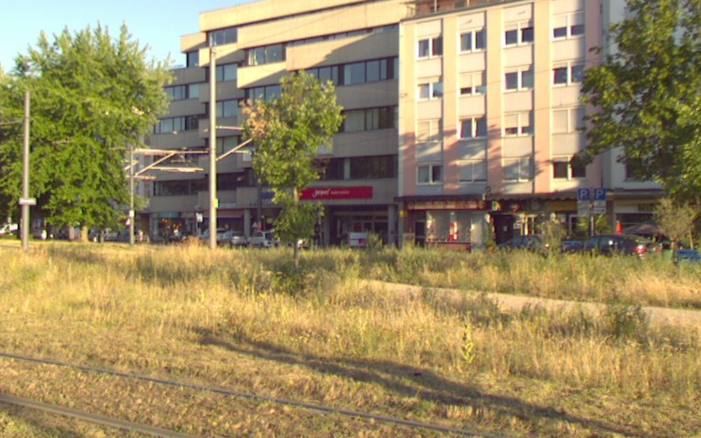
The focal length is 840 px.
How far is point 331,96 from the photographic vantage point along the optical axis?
16.9 metres

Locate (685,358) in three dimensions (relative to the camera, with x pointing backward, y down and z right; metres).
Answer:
(-9.79, 1.47, 3.59)

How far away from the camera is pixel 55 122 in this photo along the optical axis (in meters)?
58.4

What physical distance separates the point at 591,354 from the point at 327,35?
231 feet

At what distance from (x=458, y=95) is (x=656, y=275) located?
41410 millimetres

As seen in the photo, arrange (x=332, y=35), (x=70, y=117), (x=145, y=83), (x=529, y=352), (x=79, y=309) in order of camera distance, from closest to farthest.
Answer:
(x=529, y=352)
(x=79, y=309)
(x=70, y=117)
(x=145, y=83)
(x=332, y=35)

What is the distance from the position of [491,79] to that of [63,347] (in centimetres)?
5083

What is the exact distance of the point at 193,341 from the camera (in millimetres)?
11179

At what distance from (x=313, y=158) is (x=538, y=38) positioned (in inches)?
1655

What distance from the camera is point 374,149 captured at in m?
69.9

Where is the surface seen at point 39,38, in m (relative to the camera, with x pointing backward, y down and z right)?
(-60.24, -13.08, -23.14)

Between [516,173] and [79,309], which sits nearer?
[79,309]

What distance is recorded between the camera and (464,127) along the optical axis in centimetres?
5977

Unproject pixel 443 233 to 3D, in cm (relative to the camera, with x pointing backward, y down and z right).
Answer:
(-6049, 100, 631)

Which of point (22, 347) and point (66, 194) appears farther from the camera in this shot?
point (66, 194)

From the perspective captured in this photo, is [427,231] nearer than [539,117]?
No

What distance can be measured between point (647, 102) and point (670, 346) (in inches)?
1554

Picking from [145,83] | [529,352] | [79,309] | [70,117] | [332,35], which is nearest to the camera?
[529,352]

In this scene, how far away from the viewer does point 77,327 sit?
12381 millimetres

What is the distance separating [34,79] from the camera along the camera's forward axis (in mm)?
58714

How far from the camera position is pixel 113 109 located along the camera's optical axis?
60.6 m

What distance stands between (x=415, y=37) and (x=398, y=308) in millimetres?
49484

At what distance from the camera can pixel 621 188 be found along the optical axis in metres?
53.6
